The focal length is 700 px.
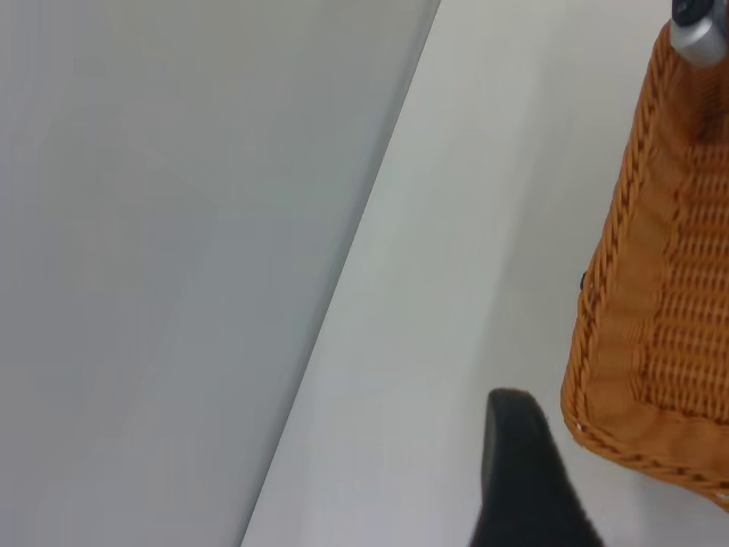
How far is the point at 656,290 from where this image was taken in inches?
20.65

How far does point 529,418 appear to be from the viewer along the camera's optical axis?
0.113 metres

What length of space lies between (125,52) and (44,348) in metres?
0.242

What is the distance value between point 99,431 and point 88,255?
0.525 feet

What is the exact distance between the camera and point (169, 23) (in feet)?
1.875

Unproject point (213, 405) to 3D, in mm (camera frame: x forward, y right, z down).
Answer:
(702, -159, 124)

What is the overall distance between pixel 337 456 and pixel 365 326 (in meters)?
0.133

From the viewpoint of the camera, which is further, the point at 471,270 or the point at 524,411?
the point at 471,270

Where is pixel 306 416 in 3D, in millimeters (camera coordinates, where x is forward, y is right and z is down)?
(726, -68, 140)

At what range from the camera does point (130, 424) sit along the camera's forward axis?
25.02 inches

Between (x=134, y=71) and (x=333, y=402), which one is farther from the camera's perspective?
(x=333, y=402)

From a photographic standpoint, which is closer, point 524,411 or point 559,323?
point 524,411

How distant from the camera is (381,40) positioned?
741mm

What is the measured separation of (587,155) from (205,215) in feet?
1.155

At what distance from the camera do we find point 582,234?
2.057ft

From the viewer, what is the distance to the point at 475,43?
2.368 feet

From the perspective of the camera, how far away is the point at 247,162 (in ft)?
2.152
